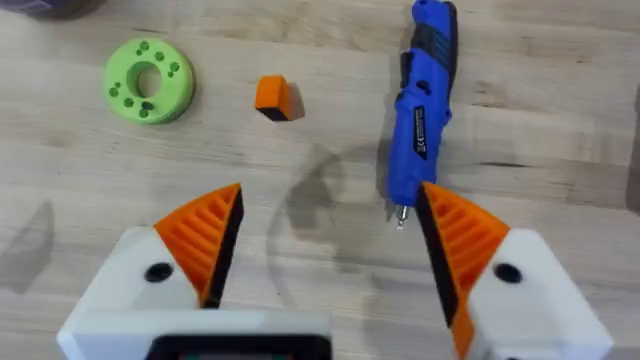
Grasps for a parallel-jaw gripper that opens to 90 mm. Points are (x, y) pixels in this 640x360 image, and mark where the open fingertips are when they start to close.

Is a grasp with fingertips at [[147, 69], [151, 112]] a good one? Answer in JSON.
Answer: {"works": false, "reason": "too_narrow"}

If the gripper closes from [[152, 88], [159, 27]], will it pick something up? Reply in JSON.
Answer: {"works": true}

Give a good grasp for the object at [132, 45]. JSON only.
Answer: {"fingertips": [[154, 82], [174, 38]]}

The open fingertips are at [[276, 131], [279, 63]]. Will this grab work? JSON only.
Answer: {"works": true}

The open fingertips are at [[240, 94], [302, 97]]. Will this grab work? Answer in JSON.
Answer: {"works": true}

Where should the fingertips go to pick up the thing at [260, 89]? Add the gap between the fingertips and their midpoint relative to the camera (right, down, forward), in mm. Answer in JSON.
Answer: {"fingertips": [[248, 96], [294, 95]], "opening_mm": 42, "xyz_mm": [-48, -72, 335]}

